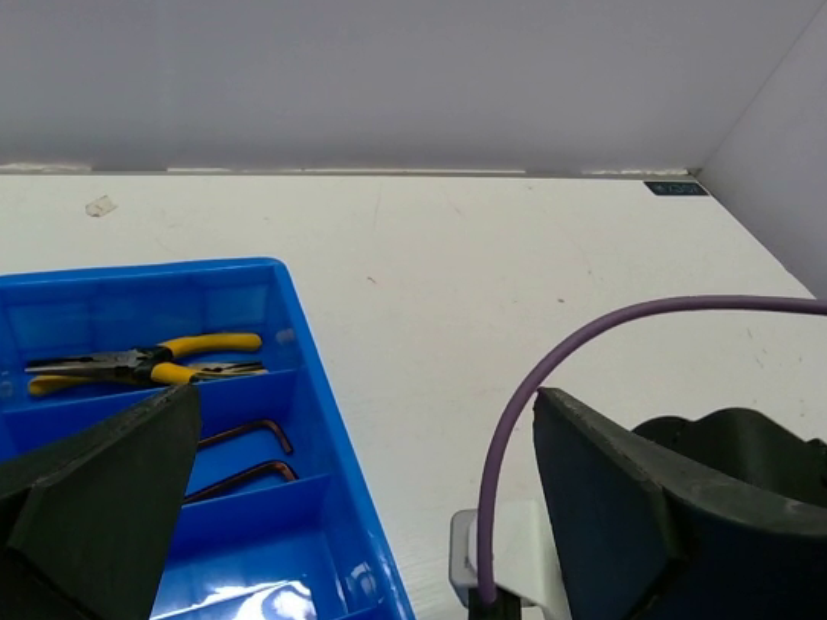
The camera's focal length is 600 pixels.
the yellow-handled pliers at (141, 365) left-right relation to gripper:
left
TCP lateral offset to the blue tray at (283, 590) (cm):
5.9 to the left
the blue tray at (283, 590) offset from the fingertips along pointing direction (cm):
3.0
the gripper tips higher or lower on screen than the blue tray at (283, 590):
higher
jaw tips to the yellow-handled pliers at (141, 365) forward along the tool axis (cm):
16.8
